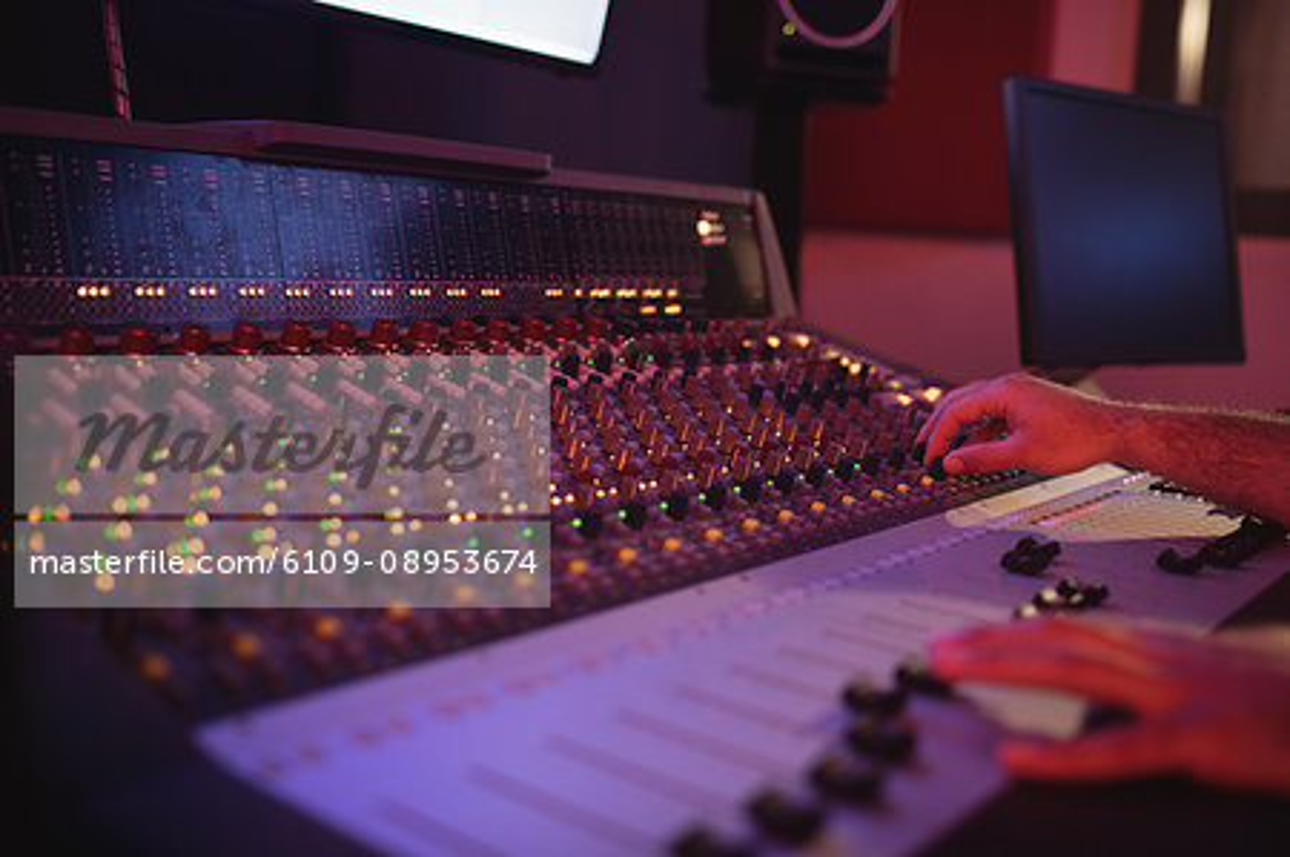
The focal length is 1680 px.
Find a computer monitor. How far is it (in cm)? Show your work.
Pixel: (1119, 230)
Opposite edges: (1073, 87), (1162, 362)
Apparent span = sqrt((1162 - 1073)^2 + (362 - 87)^2) = 289 px
True span: about 36.0 cm
Depth = focal length * true span / apparent span = 1680 * 36.0 / 289 = 209.3 cm
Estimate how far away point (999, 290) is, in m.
2.631
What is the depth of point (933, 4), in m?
2.578
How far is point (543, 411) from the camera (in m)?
1.252
